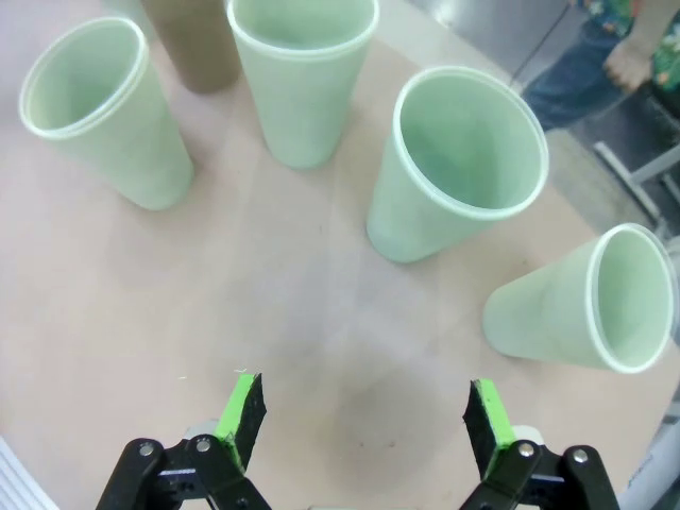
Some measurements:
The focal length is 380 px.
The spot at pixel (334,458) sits 29.6 cm from the camera.
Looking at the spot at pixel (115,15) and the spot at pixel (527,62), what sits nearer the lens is the spot at pixel (115,15).
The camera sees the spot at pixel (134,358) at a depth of 29.4 cm.
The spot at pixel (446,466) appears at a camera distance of 30.3 cm.
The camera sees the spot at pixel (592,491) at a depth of 6.4 cm.
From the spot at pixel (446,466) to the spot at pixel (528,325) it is 15.7 cm.
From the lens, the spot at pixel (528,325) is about 24.1 cm away.
